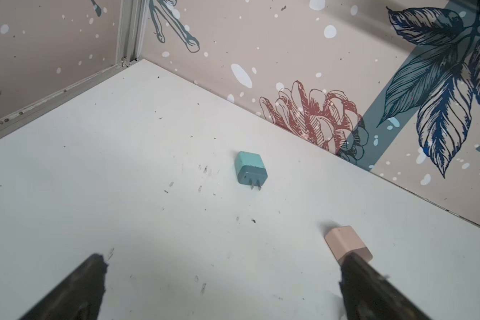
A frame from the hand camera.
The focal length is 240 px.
(1) If objects are stored in an array ordered by image column, with index 0 at the left, which gets the last index: the teal plug at (251,167) or the pink plug at (346,242)?
Solution: The pink plug
(2) Tap the pink plug at (346,242) on its side nearest the teal plug at (251,167). Does it scoot left or right as the camera sees it?
Solution: Right
